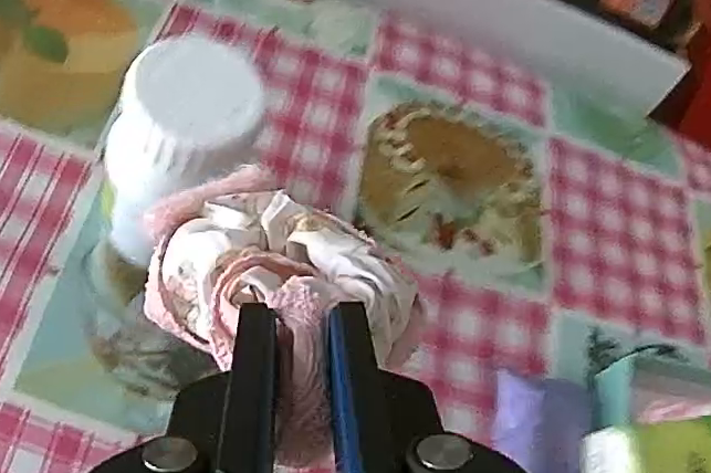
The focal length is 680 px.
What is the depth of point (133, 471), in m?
0.073
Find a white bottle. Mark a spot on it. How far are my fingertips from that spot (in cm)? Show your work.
Where the fingertips would meet: at (290, 327), depth: about 13.1 cm
White bottle: at (187, 125), depth: about 22.4 cm
Ahead = object depth - fingertip depth = 22.4 - 13.1 = 9.3 cm
Right of the fingertips: about -3.4 cm
Down from the fingertips: about -4.3 cm
Distance = sqrt(ahead^2 + right^2 + down^2) = sqrt(9.3^2 + (-3.4)^2 + (-4.3)^2) = 10.8 cm
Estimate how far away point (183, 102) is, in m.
0.229
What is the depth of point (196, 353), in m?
0.279
